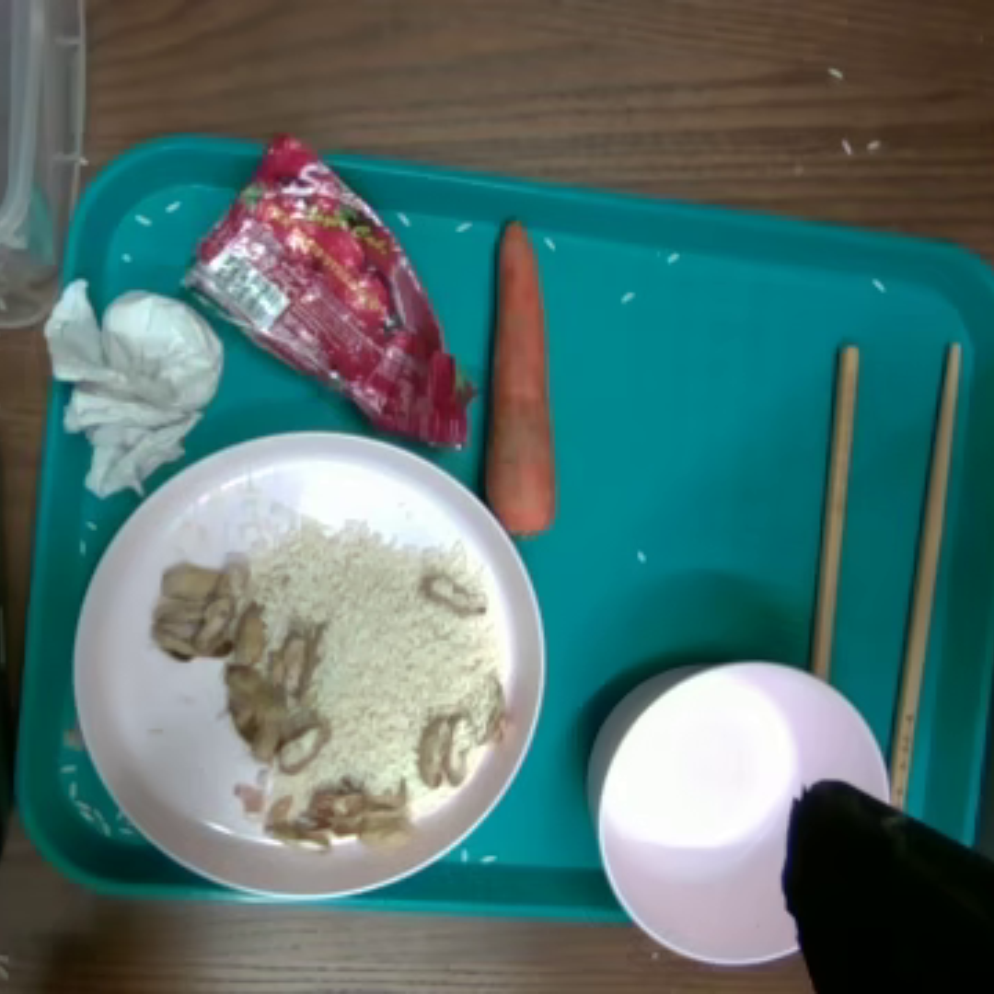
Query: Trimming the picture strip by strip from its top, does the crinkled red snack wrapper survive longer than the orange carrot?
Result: no
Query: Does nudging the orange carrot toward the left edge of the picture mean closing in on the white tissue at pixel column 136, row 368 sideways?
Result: yes
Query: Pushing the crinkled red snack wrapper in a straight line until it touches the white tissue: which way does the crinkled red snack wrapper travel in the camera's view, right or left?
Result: left
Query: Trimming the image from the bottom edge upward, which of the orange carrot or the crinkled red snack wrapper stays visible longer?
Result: the crinkled red snack wrapper
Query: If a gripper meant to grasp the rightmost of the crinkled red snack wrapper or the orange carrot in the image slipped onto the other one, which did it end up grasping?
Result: the crinkled red snack wrapper
